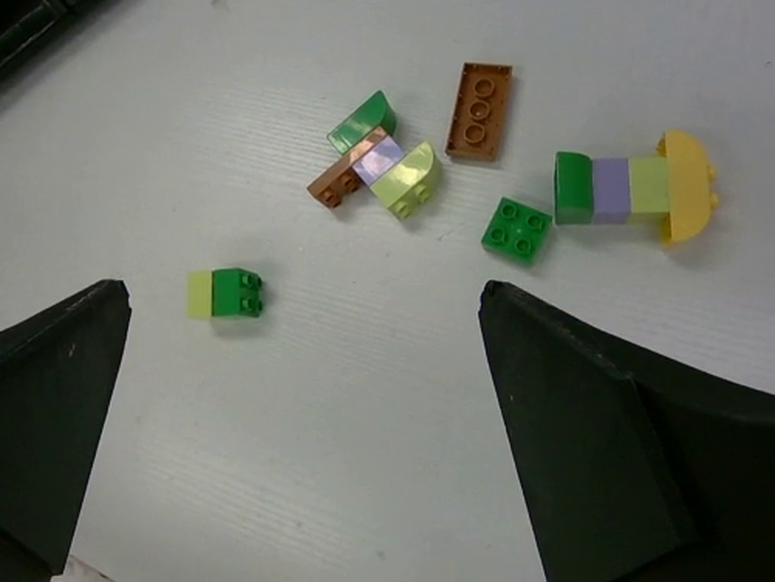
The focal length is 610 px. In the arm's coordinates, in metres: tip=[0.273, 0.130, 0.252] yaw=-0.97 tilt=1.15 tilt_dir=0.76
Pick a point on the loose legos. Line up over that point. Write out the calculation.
Loose legos: pixel (376, 164)
Where the gripper would land: (446, 342)
Gap right in the image ≈ -0.033 m
Gap up in the image ≈ 0.110 m
Image right, in the arm's axes = (cos(yaw), sin(yaw)) = (cos(-0.97), sin(-0.97)) = (0.565, -0.825)
Image up, in the arm's axes = (-sin(yaw), cos(yaw)) = (0.825, 0.565)
Move = gap right × image right + gap up × image up = -0.033 × (0.565, -0.825) + 0.110 × (0.825, 0.565) = (0.072, 0.089) m
New position = tip + move = (0.273, 0.130) + (0.072, 0.089) = (0.345, 0.219) m
Distance to move = √(0.072² + 0.089²) = 0.114 m
Lined up before the move (within 0.02 m)? 0.114 ≥ 0.02, so no
